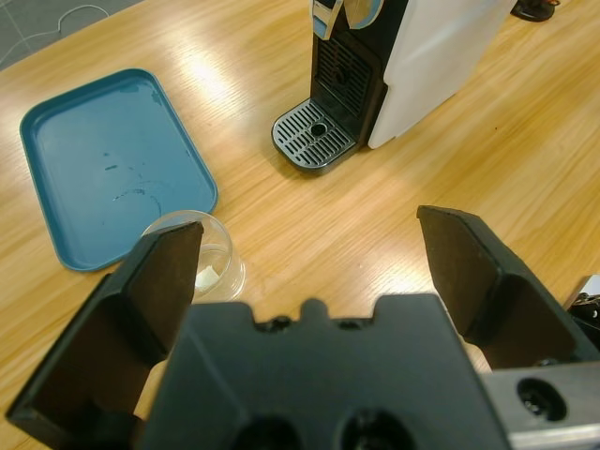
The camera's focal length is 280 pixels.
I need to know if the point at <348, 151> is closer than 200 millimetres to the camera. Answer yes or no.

no

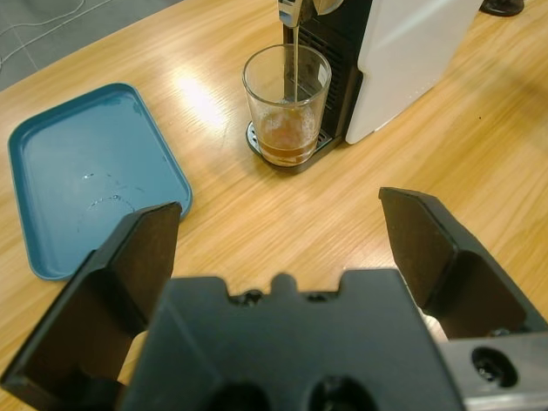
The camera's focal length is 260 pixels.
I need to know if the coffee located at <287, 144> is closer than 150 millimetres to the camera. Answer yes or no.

no

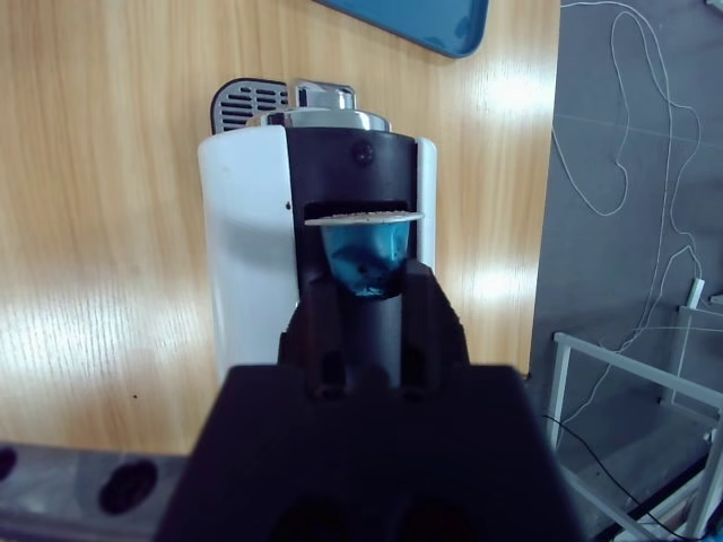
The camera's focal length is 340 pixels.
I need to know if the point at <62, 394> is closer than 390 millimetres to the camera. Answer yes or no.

yes

